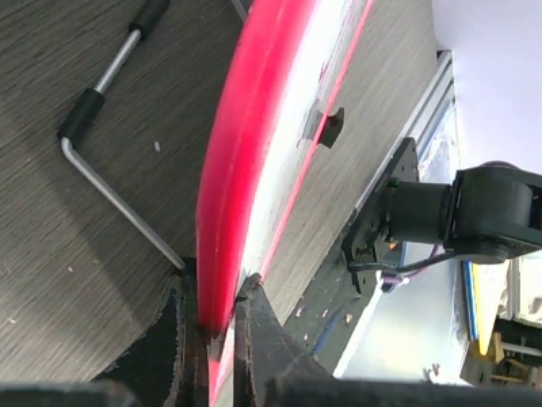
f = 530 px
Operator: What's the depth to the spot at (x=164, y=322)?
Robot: Around 104 millimeters.
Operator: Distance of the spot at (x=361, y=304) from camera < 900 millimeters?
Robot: Yes.
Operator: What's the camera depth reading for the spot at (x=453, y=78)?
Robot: Around 780 millimeters.
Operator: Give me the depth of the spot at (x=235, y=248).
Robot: Around 101 millimeters.
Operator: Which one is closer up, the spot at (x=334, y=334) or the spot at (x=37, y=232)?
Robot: The spot at (x=37, y=232).
